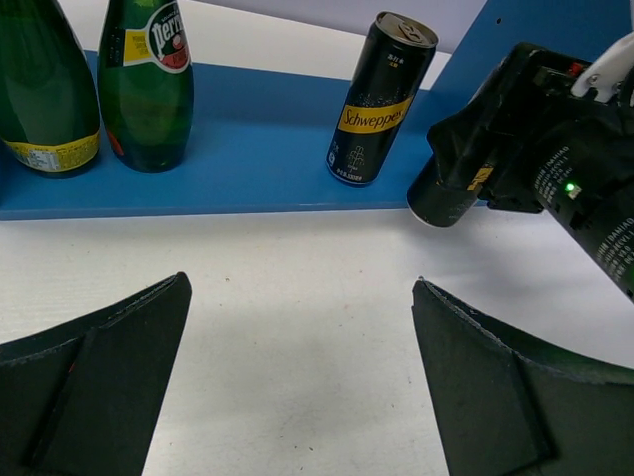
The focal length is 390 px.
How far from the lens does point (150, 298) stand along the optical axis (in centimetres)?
11.6

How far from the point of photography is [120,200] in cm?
31.4

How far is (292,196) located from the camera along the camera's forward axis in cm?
37.5

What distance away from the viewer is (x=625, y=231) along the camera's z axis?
186 millimetres

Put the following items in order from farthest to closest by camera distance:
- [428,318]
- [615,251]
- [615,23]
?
[615,23] → [615,251] → [428,318]

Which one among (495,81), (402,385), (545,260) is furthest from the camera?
(545,260)

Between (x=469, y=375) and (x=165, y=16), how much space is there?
0.263 m

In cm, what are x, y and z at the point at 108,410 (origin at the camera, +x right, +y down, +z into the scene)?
(-5.0, 4.1, 9.2)

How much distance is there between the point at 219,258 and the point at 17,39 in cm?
19.0

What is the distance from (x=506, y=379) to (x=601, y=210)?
6.61 inches

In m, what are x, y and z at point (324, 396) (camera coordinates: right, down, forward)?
(0.006, 0.119, 0.293)

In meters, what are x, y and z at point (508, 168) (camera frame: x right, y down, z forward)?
(0.121, -0.044, 0.247)

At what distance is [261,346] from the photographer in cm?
29.8

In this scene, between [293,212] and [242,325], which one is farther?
[293,212]

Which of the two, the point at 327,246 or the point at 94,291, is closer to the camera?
the point at 94,291

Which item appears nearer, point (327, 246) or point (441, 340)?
point (441, 340)

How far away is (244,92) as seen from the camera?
43.1 centimetres

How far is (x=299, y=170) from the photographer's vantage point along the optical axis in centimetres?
39.6

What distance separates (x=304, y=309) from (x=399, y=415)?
0.111 m

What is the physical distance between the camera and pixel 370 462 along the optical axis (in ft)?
0.912

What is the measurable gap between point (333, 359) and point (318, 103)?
0.975 feet

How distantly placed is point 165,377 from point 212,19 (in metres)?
0.504

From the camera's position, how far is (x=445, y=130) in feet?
0.993
